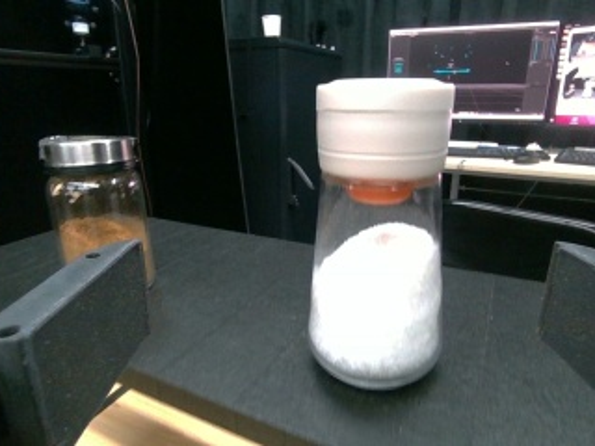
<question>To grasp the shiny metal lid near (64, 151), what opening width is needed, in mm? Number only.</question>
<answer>19</answer>
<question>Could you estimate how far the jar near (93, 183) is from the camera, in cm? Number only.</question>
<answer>26.2</answer>
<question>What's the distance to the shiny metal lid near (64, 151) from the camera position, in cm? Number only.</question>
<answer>25.5</answer>
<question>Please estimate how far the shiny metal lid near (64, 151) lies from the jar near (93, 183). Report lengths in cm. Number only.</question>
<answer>2.6</answer>
